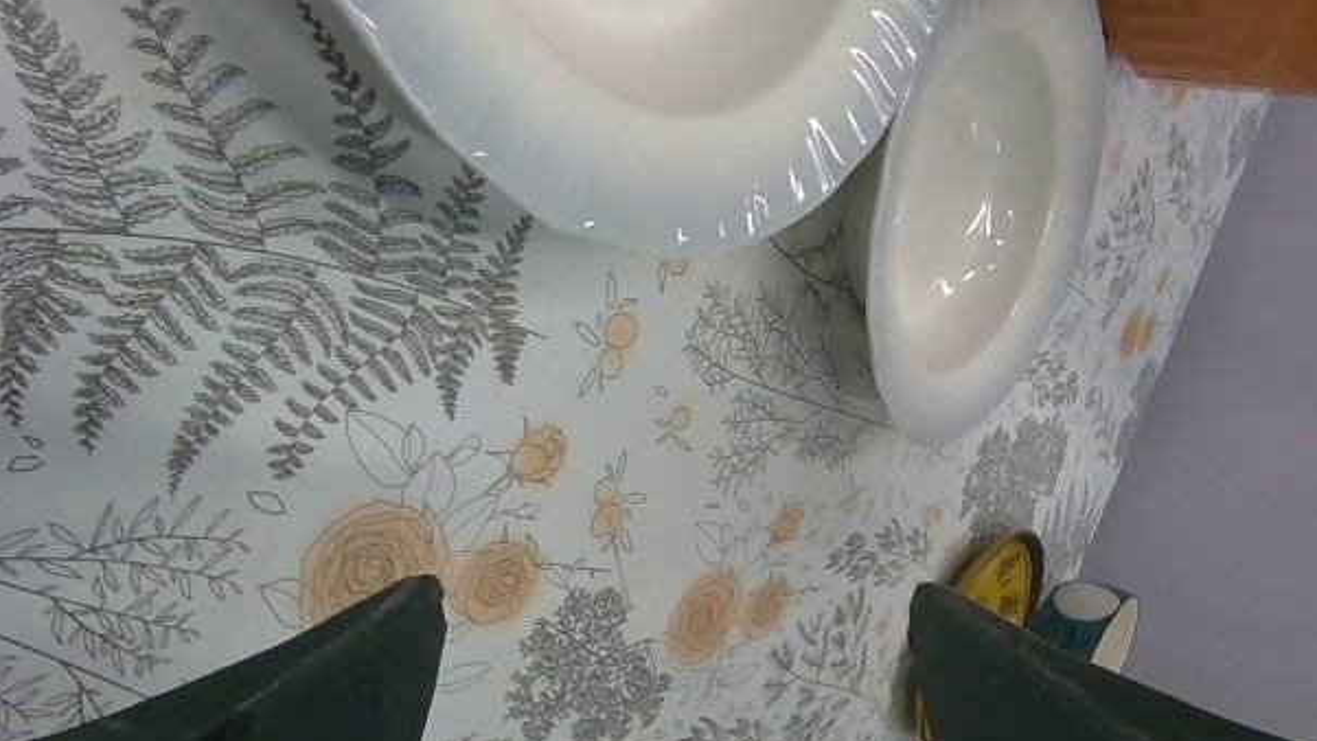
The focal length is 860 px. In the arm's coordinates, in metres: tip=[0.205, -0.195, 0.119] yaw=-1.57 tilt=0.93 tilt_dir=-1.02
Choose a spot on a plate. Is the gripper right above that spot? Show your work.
Plate: pixel (662, 108)
Spot straight below the gripper: (368, 455)
Offset right in the image: about 0.070 m
Offset up in the image: about 0.077 m
Image right, in the arm's axes = (cos(yaw), sin(yaw)) = (cos(-1.57), sin(-1.57)) = (0.001, -1.000)
Image up, in the arm's axes = (-sin(yaw), cos(yaw)) = (1.000, 0.001)
Move = offset right * image right + offset up * image up = 0.070 * (0.001, -1.000) + 0.077 * (1.000, 0.001) = (0.077, -0.070) m
New position = tip + move = (0.205, -0.195) + (0.077, -0.070) = (0.282, -0.265) m
Length of the move = sqrt(0.077^2 + (-0.070)^2) = 0.104 m
Lined up (within 0.02 m)? 0.104 >= 0.02, so no
